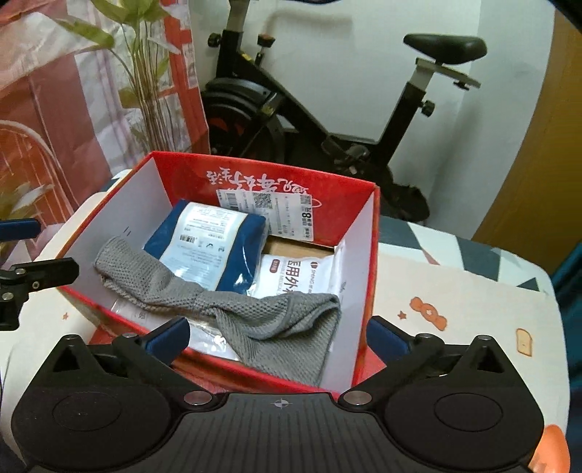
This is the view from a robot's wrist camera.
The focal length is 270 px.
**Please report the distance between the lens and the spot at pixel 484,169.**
0.568 meters or so.

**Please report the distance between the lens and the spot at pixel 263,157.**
0.915 meters or so.

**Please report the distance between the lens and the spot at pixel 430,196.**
1.081 meters or so.

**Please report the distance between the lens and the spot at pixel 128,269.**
0.264 meters or so.

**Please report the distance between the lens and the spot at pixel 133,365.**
0.072 meters or so.

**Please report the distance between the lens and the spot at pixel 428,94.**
0.784 meters or so.

